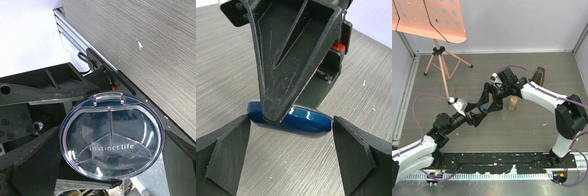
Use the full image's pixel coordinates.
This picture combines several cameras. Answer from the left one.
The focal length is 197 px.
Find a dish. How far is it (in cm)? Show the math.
Location: (110, 131)
Edge pixels: (68, 112), (153, 163)
Span in the image = sqrt((153 - 68)**2 + (163 - 112)**2) = 99 px
True span ~ 6.8 cm
Depth = focal length * true span / span in the image = 197 * 6.8 / 99 = 13.5 cm
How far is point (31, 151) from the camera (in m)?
0.096
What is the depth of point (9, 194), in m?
0.074
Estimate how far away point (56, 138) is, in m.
0.128
